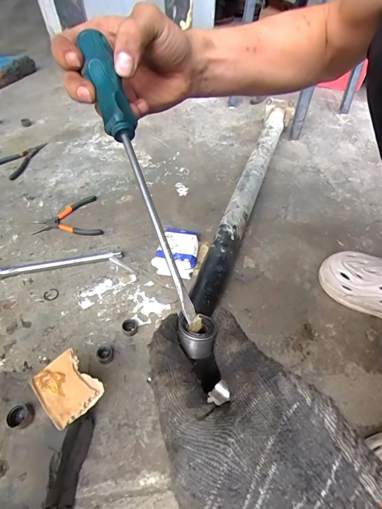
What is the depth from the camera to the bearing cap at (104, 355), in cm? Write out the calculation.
Edges: (105, 346), (105, 364)
Actual size across the view ≈ 2.9 cm
Size in pixels = 364 - 346 = 18 px
Focal length ≈ 310 px
Depth = focal length × actual size / size in pixels = 310 × 2.9 / 18 = 49.9 cm
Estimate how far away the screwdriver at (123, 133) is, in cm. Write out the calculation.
Edges: (88, 29), (193, 331)
Actual size across the view ≈ 22.9 cm
Size in pixels = √((193 - 88)² + (331 - 29)²) = 320 px
Depth = focal length × actual size / size in pixels = 310 × 22.9 / 320 = 22.2 cm
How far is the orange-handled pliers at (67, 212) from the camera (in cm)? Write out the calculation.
Edges: (32, 234), (96, 197)
Actual size across the view ≈ 15.6 cm
Size in pixels = √((96 - 32)² + (234 - 197)²) = 74 px
Depth = focal length × actual size / size in pixels = 310 × 15.6 / 74 = 65.4 cm
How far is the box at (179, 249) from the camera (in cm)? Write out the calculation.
Edges: (177, 229), (169, 276)
Actual size across the view ≈ 9.6 cm
Size in pixels = √((177 - 169)² + (276 - 229)²) = 48 px
Depth = focal length × actual size / size in pixels = 310 × 9.6 / 48 = 62.0 cm
